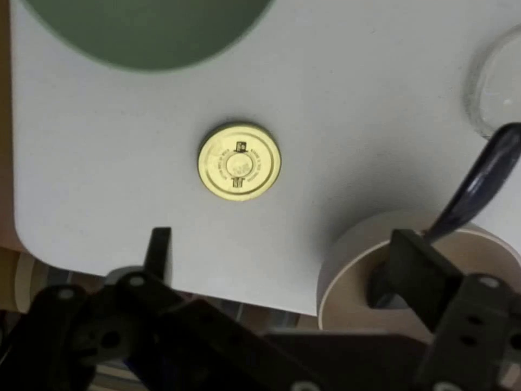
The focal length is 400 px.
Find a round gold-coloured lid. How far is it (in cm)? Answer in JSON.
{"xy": [240, 153], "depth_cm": 31.0}
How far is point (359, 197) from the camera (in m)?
0.34
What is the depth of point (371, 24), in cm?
27.1
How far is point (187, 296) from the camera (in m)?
0.40
